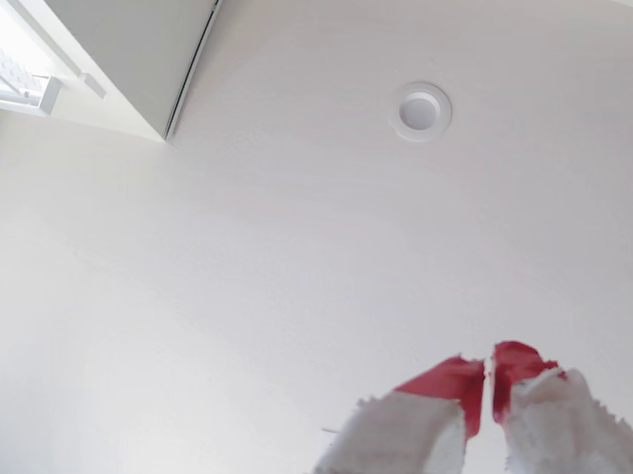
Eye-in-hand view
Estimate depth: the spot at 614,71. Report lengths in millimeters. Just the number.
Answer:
327
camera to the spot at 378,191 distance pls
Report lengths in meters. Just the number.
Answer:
0.339
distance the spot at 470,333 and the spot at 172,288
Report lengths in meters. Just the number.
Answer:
0.153
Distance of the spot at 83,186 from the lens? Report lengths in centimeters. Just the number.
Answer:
37.5
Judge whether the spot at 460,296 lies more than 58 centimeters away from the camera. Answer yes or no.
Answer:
No.
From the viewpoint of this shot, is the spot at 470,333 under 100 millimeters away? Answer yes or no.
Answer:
No.
